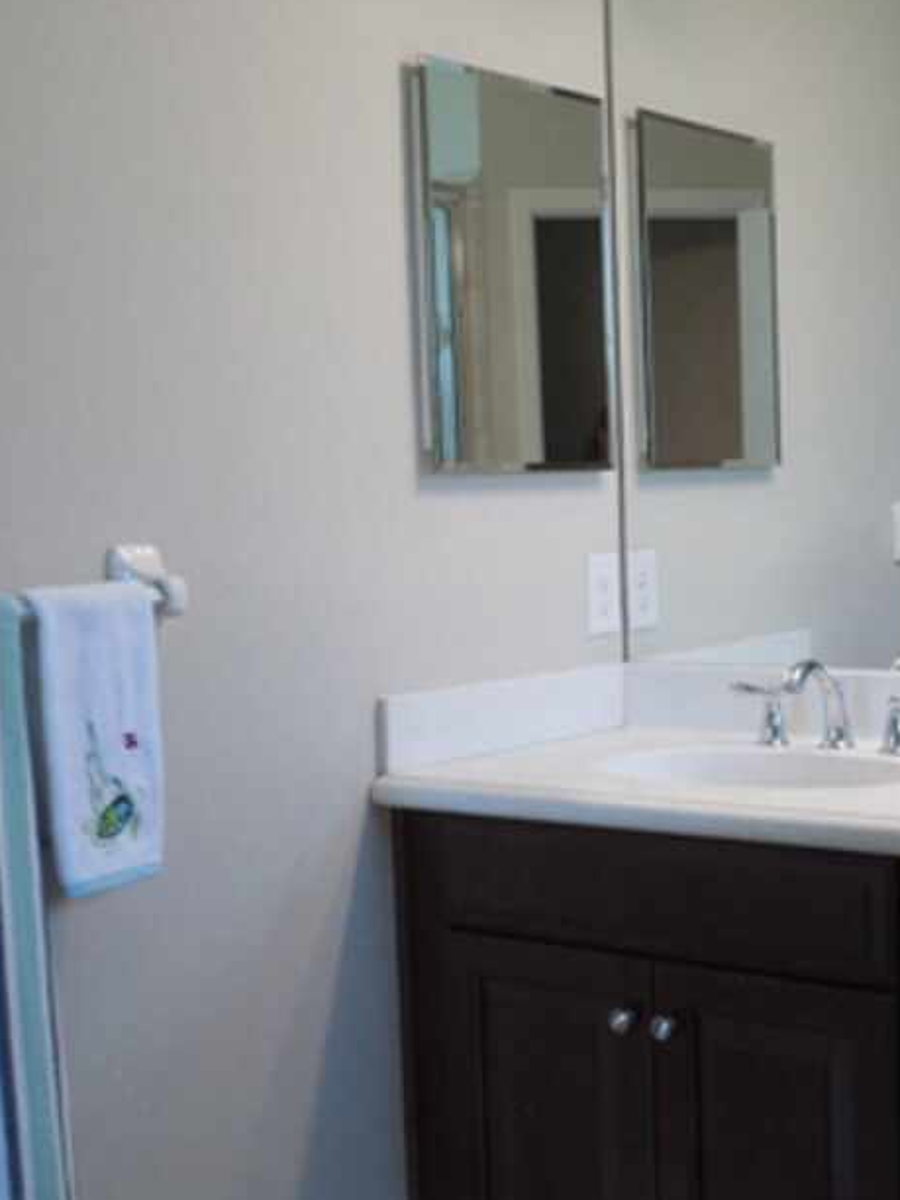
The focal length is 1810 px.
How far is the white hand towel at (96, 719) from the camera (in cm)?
193.0
